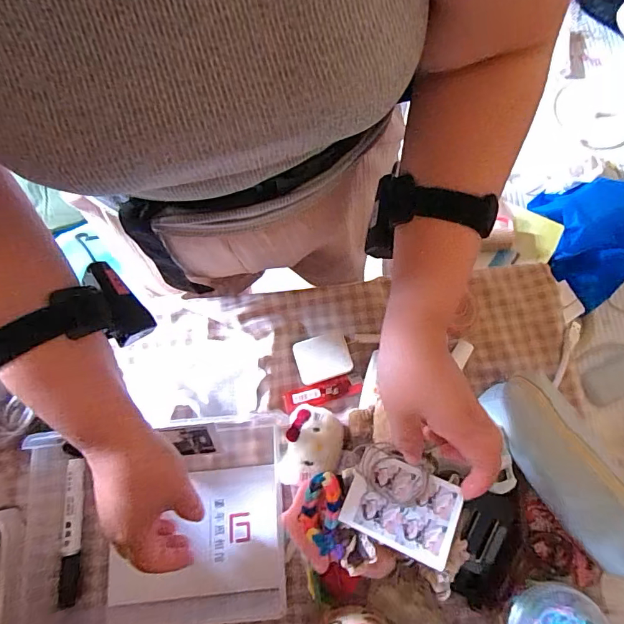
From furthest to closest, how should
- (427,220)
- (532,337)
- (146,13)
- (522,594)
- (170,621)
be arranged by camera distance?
(532,337)
(170,621)
(522,594)
(427,220)
(146,13)

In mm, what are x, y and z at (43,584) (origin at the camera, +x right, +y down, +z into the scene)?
(-242, 247, 418)

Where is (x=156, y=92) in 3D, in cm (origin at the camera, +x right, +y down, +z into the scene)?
(-6.8, -9.7, 19.6)

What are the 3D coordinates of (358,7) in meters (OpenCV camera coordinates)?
(0.021, -0.136, 0.191)

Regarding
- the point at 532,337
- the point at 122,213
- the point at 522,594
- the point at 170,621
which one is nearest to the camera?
the point at 122,213

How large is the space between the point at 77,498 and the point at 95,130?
1.223ft

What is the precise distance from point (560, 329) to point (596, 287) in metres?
0.358

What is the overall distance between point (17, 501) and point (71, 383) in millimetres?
240

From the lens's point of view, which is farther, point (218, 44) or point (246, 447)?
point (246, 447)

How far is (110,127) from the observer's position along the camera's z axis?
0.668ft

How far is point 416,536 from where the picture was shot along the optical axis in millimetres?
346

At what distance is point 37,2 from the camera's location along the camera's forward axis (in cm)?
16.4

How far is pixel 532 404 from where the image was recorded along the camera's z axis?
403 mm

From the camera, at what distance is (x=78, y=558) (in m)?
0.434

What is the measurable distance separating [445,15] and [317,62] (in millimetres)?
101

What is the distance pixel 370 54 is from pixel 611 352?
0.809 m

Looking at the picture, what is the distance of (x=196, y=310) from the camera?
503 mm

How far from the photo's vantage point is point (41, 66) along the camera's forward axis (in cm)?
18.2

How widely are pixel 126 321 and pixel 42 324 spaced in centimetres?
6.8

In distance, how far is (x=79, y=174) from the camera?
0.225m

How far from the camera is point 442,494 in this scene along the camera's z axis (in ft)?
1.169

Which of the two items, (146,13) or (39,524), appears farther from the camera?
(39,524)

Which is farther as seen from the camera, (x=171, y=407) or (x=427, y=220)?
(x=171, y=407)
